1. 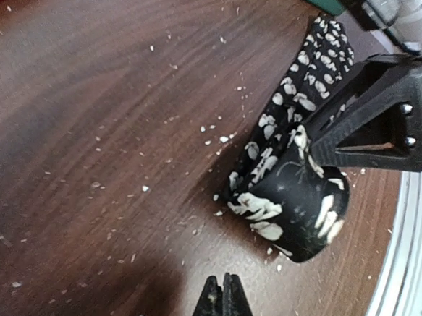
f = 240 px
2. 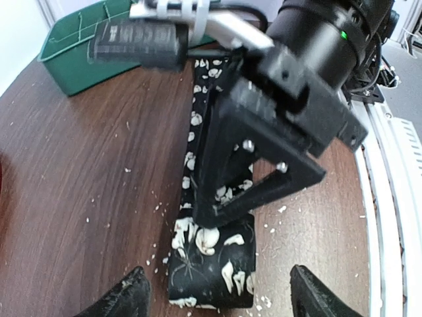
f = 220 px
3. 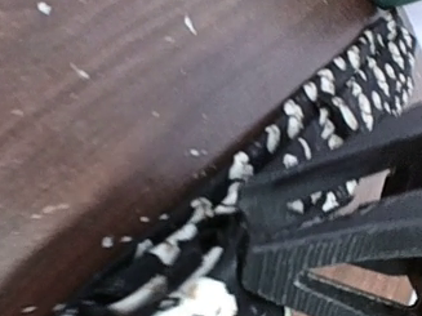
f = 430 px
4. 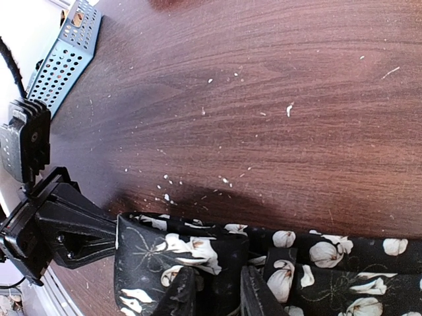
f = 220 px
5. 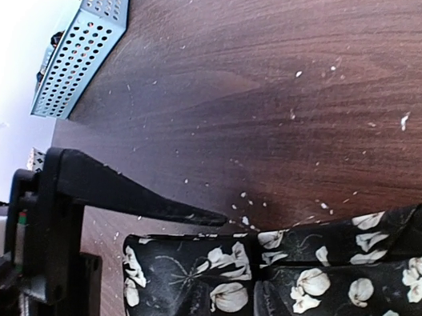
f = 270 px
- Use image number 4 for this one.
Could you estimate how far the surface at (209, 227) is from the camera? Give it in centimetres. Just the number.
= 10.8
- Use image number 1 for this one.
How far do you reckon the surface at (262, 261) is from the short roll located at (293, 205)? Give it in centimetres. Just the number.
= 4.9
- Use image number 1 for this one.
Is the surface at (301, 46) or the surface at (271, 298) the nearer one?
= surface at (271, 298)
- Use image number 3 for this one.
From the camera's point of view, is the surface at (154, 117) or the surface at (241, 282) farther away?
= surface at (154, 117)
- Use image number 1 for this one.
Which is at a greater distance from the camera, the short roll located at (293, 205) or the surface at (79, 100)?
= surface at (79, 100)
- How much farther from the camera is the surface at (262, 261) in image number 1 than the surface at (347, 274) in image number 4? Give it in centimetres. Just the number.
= 6.2
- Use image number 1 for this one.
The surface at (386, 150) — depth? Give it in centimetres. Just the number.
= 12.4
